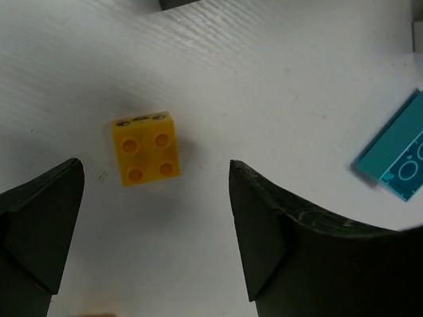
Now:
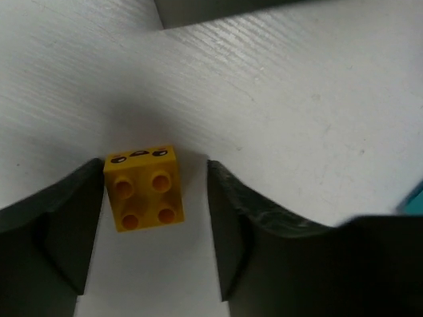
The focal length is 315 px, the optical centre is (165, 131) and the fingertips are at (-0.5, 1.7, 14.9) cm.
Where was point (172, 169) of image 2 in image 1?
[170, 129]
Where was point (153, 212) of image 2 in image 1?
[155, 166]
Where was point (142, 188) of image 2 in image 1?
[146, 146]
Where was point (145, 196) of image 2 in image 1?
[148, 153]
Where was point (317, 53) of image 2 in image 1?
[288, 33]
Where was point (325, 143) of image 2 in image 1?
[294, 110]
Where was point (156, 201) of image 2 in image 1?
[157, 157]
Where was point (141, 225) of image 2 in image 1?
[145, 178]
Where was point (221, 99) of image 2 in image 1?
[209, 72]
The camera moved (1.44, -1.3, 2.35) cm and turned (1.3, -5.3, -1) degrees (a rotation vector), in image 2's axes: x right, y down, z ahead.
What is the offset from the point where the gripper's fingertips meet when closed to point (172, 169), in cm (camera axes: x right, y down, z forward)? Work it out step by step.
Same point in image 1: (170, 129)
Lens distortion: small
Without the rotation = (170, 129) rotated by (-1.3, 5.3, 1) degrees = (199, 137)
Shift in y = 137 - 169 = -32 px
Pixels from centre = 137 - 131 = 6 px
Depth = (focal length * move down - pixels from centre * move ahead) / shift = (315 * (-1.3) - 6 * 2.35) / (-32) = (-409.5 - 14.1) / (-32) = -423.6 / (-32) = 13.2 cm
Right of the camera = (x - centre x) * depth / focal length = (172 - 165) * 13.2 / 315 = 0.3 cm
Down from the camera = (y - centre y) * depth / focal length = (169 - 131) * 13.2 / 315 = 1.6 cm
From the fingertips = (right, down, depth) - fingertips = (0.3, 1.6, 13.2) - (-0.5, 1.7, 14.9) = (0.8, -0.1, -1.7) cm
Would closing now pinch that exact spot? maybe
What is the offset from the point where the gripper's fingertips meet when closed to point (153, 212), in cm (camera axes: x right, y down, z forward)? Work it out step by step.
Same point in image 1: (155, 166)
Lens distortion: small
Without the rotation = (155, 166) rotated by (-1.3, 5.3, 1) degrees = (184, 173)
Shift in y = 173 - 212 = -39 px
Pixels from centre = 173 - 131 = 42 px
Depth = (focal length * move down - pixels from centre * move ahead) / shift = (315 * (-1.3) - 42 * 2.35) / (-39) = (-409.5 - 98.7) / (-39) = -508.2 / (-39) = 13.0 cm
Right of the camera = (x - centre x) * depth / focal length = (153 - 165) * 13.0 / 315 = -0.5 cm
Down from the camera = (y - centre y) * depth / focal length = (212 - 131) * 13.0 / 315 = 3.3 cm
From the fingertips = (right, down, depth) - fingertips = (-0.5, 3.3, 13.0) - (-0.5, 1.7, 14.9) = (0.0, 1.6, -1.9) cm
Would closing now pinch that exact spot? yes
